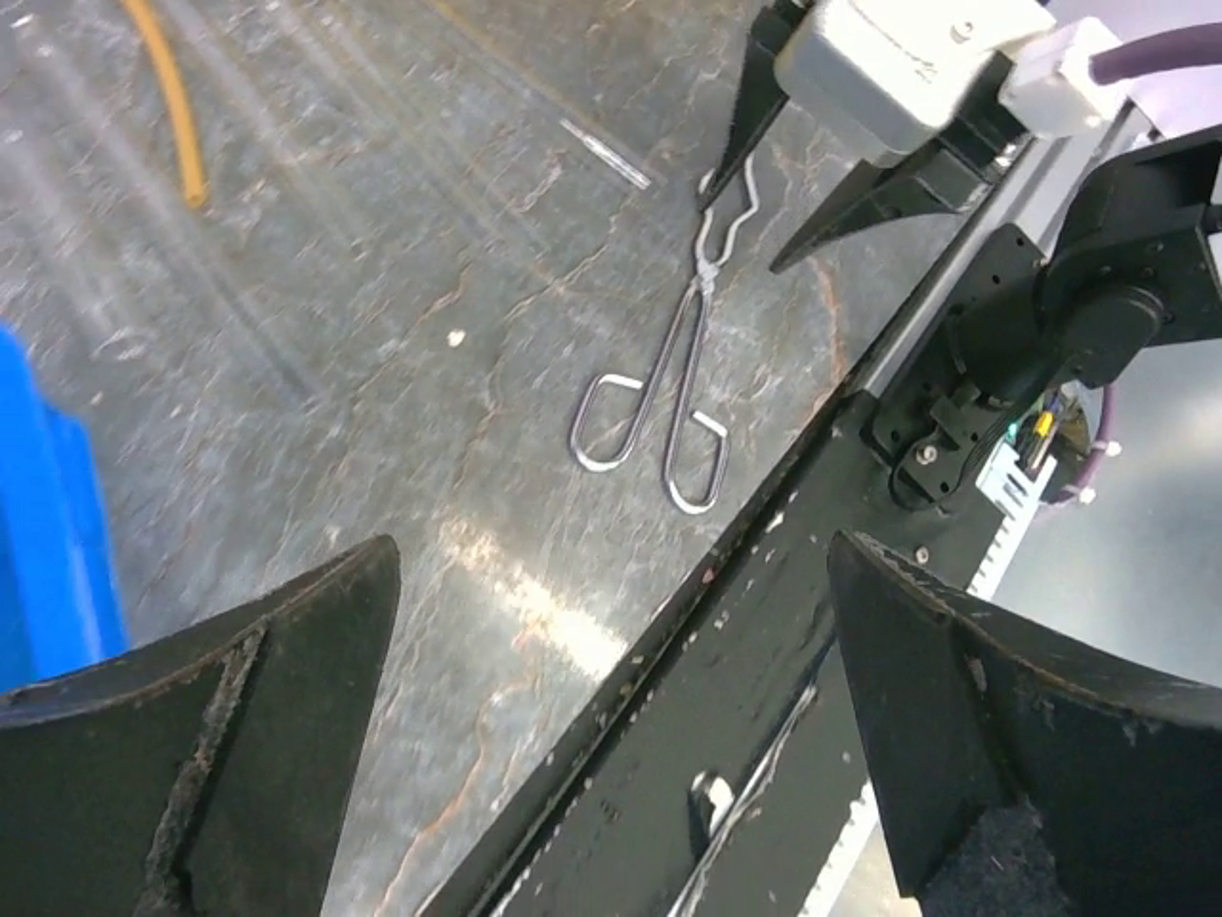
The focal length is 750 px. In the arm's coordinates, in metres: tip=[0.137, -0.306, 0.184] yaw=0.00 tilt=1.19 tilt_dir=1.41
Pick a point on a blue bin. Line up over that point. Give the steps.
Blue bin: at (62, 625)
Spot straight below the gripper: (462, 618)
Gap right in the picture ≈ -0.114 m
Gap up in the picture ≈ -0.010 m
Picture right, in the arm's axes = (cos(yaw), sin(yaw)) = (cos(0.00), sin(0.00)) = (1.000, 0.000)
Picture up, in the arm's axes = (-sin(yaw), cos(yaw)) = (0.000, 1.000)
Move = gap right × picture right + gap up × picture up = -0.114 × (1.000, 0.000) + (-0.010) × (0.000, 1.000) = (-0.114, -0.010) m
Target = tip + move = (0.137, -0.306) + (-0.114, -0.010) = (0.023, -0.316) m
Distance to move = √((-0.114)² + (-0.010)²) = 0.114 m
Lined up already (within 0.02 m)? 0.114 ≥ 0.02, so no
